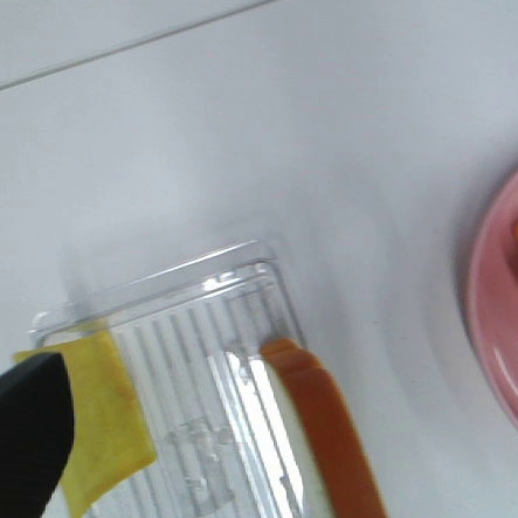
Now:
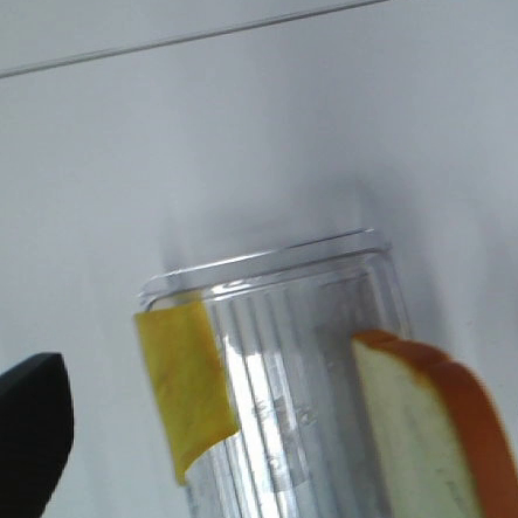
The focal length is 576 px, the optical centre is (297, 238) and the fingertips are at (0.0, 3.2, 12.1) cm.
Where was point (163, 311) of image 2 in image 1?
[62, 345]
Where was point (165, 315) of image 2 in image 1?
[66, 348]
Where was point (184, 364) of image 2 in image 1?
[90, 396]
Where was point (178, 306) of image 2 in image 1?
[81, 338]
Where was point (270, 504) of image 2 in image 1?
out of view
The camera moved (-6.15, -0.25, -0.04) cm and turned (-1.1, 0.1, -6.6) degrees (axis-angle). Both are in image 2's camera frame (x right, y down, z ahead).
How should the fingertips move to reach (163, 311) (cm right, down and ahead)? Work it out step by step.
Same point in image 1: (62, 345)
Lens distortion: small
Corrected for the turn = (62, 345) rotated by (1.1, -0.1, 6.6) degrees = (51, 306)
Disparity in x = 51 - 163 = -112 px
Pixels from centre = 51 - 297 = -246 px
Depth = (focal length · move right - pixels from centre · move ahead) / disparity = (576 · (-6.15) - (-246) · (-0.04)) / (-112) = (-3542.4 - 9.84) / (-112) = -3552.24 / (-112) = 31.7 cm
Right of the camera = (x - centre x) · depth / focal length = (163 - 297) · 31.7 / 576 = -7.4 cm
Down from the camera = (y - centre y) · depth / focal length = (311 - 238) · 31.7 / 576 = 4.0 cm
From the fingertips = (right, down, depth) - fingertips = (-7.4, 4.0, 31.7) - (0.0, 3.2, 12.1) = (-7.4, 0.8, 19.6) cm
If I closed now, would that point be between the fingertips? no
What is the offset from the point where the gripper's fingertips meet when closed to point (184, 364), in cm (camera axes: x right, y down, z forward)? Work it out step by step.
Same point in image 1: (90, 396)
Lens distortion: small
Corrected for the turn = (90, 396) rotated by (1.1, -0.1, 6.6) degrees = (74, 360)
Disparity in x = 74 - 184 = -110 px
Pixels from centre = 74 - 297 = -223 px
Depth = (focal length · move right - pixels from centre · move ahead) / disparity = (576 · (-6.15) - (-223) · (-0.04)) / (-110) = (-3542.4 - 8.92) / (-110) = -3551.32 / (-110) = 32.3 cm
Right of the camera = (x - centre x) · depth / focal length = (184 - 297) · 32.3 / 576 = -6.3 cm
Down from the camera = (y - centre y) · depth / focal length = (364 - 238) · 32.3 / 576 = 7.1 cm
From the fingertips = (right, down, depth) - fingertips = (-6.3, 7.1, 32.3) - (0.0, 3.2, 12.1) = (-6.3, 3.9, 20.2) cm
If I closed now, would that point be between the fingertips? no
